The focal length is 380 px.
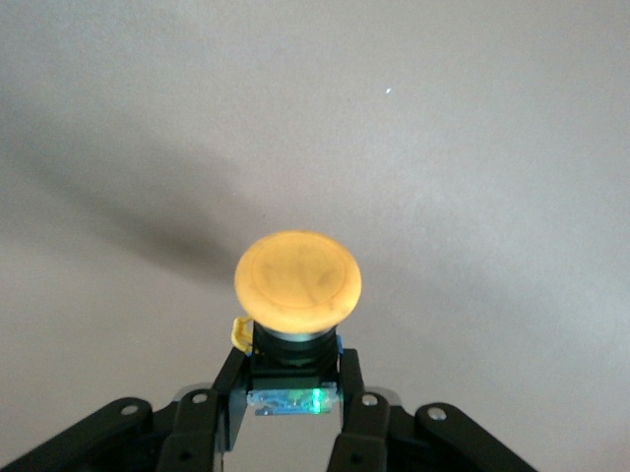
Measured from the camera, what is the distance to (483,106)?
0.760 ft

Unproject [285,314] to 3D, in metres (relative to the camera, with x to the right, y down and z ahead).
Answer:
(-0.009, 0.021, 0.110)

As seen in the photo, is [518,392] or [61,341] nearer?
[61,341]

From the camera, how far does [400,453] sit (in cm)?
10.6

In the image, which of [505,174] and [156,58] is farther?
[505,174]

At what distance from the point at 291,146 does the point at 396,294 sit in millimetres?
125

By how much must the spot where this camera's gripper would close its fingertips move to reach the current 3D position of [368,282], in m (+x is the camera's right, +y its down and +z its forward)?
(0.045, -0.033, 0.097)

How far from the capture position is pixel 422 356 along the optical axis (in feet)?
0.948

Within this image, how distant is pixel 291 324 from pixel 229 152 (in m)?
0.139

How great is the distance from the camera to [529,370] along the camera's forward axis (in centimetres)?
31.0

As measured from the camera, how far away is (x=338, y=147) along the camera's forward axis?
22.7 centimetres

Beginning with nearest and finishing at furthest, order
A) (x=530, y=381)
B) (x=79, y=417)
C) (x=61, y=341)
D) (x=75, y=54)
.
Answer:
1. (x=75, y=54)
2. (x=61, y=341)
3. (x=79, y=417)
4. (x=530, y=381)

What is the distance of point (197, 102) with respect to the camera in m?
0.208

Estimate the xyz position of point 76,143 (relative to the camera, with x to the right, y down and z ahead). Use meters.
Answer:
(-0.132, -0.053, 0.206)

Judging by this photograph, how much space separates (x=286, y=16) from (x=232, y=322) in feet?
0.612

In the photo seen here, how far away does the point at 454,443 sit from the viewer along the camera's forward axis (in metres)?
0.096

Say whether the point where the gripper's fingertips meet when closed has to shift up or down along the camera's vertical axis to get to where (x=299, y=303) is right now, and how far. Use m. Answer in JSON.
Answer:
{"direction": "up", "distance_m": 0.044}

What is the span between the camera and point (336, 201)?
0.238 meters

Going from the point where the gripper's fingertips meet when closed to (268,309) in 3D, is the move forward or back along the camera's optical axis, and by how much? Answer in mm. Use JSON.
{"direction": "back", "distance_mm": 54}

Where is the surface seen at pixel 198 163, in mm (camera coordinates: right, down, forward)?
(-69, -44, 219)

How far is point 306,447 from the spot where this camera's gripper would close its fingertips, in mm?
173

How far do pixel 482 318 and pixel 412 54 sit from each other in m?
0.191

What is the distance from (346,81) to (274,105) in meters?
0.044

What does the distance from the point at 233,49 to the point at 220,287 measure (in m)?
0.141

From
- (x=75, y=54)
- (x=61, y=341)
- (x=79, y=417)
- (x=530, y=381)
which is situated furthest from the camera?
(x=530, y=381)

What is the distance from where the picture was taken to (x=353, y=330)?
27.2 centimetres

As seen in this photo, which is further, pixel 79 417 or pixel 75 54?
pixel 79 417
